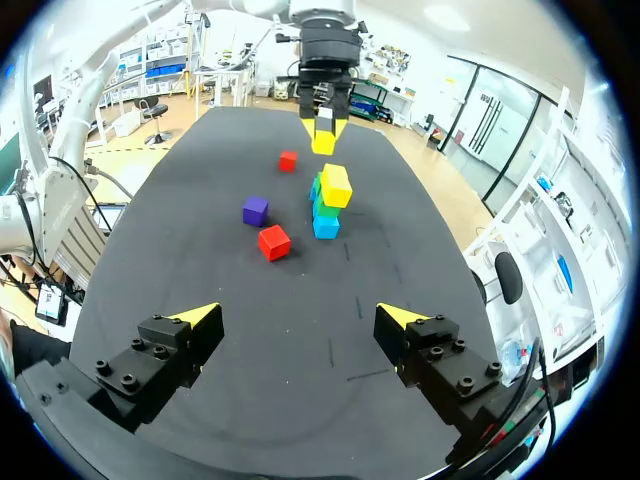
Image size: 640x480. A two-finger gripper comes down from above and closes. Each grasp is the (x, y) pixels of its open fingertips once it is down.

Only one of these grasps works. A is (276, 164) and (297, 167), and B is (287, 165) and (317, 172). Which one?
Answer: A

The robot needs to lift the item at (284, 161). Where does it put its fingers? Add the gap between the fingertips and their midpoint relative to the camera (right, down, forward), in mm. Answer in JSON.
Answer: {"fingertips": [[275, 162], [299, 166]], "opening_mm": 51, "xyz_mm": [-41, -143, 426]}

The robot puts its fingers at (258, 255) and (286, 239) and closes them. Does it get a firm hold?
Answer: Yes

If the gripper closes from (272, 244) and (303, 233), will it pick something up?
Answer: No

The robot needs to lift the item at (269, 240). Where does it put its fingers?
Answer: [[260, 260], [293, 246]]

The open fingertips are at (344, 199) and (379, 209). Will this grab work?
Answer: No

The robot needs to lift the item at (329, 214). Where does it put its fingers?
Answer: [[309, 190], [352, 198]]

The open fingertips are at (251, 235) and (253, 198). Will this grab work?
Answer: Yes

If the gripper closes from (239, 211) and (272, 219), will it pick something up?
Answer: Yes

